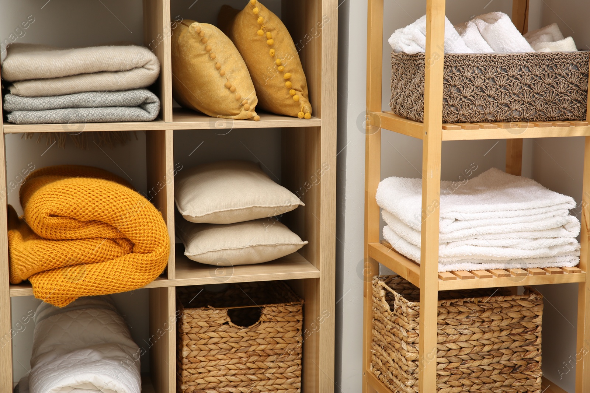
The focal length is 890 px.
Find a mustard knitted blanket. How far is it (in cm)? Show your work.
Location: (84, 235)
Edge pixels: (8, 227), (169, 244)
Size in the image = sqrt((169 - 8)^2 + (244 - 227)^2) = 162 px
Actual size: about 32.9 cm
Distance from the camera = focal length * actual size / size in the image = 890 * 32.9 / 162 = 180.7 cm
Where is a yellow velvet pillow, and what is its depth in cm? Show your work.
Location: (211, 72)
Edge pixels: (176, 24), (242, 119)
Size in the image = sqrt((242 - 176)^2 + (119 - 24)^2) = 116 px
Actual size: about 24.8 cm
Distance from the camera = focal length * actual size / size in the image = 890 * 24.8 / 116 = 190.3 cm
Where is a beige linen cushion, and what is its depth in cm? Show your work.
Location: (231, 193)
Edge pixels: (174, 191), (302, 203)
Size in the image = sqrt((302 - 174)^2 + (203 - 191)^2) = 129 px
Actual size: about 28.7 cm
Distance from the camera = focal length * actual size / size in the image = 890 * 28.7 / 129 = 198.0 cm
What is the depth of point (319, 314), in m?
2.024
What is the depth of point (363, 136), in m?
2.002
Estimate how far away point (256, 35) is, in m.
1.920
